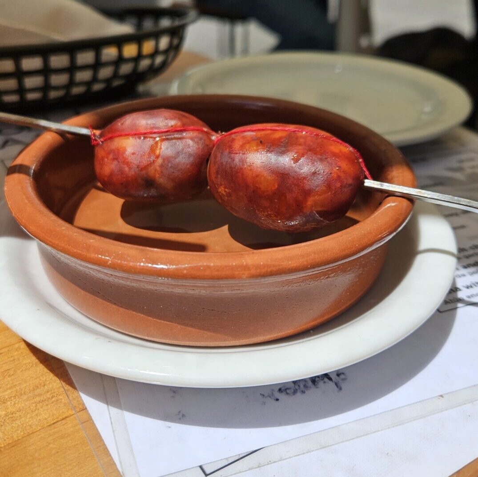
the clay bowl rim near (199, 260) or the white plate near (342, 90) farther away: The white plate.
